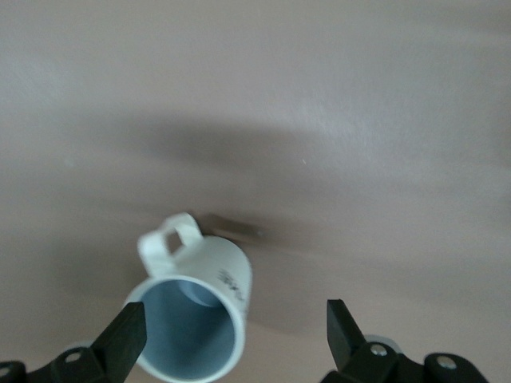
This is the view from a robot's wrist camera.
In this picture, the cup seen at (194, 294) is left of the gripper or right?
left
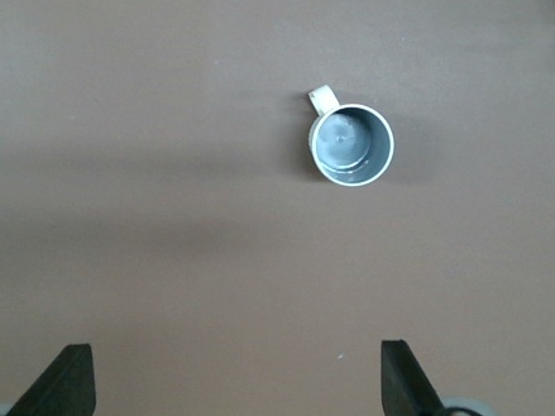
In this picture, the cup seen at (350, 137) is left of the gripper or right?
right
